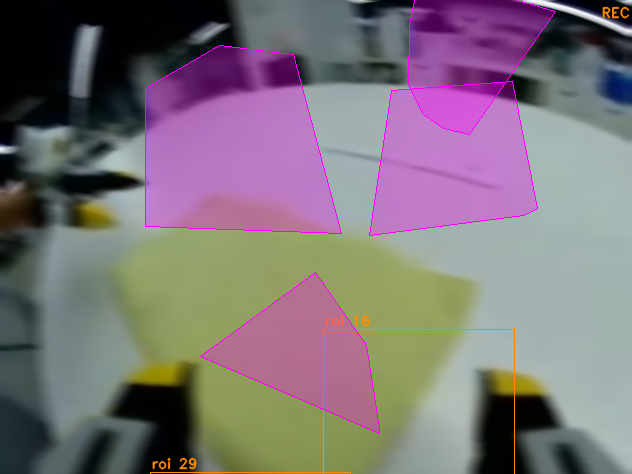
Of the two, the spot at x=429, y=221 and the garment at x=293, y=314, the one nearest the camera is the garment at x=293, y=314.
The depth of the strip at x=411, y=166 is 37.7 cm.
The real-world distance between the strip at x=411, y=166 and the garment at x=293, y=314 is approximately 27.9 cm.
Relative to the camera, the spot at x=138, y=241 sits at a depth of 36.2 cm.
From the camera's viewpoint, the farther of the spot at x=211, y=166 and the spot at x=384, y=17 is the spot at x=384, y=17.
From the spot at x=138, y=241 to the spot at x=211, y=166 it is 23.3 cm.
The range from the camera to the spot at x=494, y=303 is 18.2 cm.
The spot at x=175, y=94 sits 466.9 cm from the camera.
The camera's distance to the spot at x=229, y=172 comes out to 47.6 cm.
